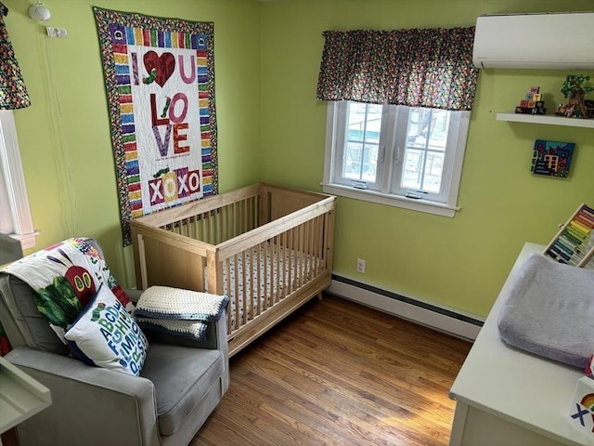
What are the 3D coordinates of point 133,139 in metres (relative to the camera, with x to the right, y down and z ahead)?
(-0.99, -0.50, 2.63)

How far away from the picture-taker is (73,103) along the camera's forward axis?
231 cm

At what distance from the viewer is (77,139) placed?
2371mm

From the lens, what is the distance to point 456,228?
293cm

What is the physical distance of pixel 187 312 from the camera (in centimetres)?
213

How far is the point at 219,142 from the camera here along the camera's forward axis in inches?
129

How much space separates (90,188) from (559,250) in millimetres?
2496

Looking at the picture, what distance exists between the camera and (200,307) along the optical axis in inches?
84.7

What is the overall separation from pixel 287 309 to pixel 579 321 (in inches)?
76.2

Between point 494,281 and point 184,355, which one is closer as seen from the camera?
point 184,355

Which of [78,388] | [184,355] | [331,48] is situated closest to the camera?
[78,388]

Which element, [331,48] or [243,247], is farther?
[331,48]

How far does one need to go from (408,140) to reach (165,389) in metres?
2.17

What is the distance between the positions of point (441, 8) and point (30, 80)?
7.54ft

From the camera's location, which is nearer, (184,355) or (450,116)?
(184,355)

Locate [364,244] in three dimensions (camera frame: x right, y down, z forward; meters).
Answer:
(0.52, 0.17, 3.38)

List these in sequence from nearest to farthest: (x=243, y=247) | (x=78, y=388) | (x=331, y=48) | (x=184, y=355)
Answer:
(x=78, y=388) → (x=184, y=355) → (x=243, y=247) → (x=331, y=48)

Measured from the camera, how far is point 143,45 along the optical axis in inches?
101

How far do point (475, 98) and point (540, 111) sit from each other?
1.33 ft

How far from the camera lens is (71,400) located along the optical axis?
5.73 ft

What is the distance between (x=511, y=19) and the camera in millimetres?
2211

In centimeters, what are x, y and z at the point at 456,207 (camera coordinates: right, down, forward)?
(105, -10, 288)

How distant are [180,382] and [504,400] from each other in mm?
1321
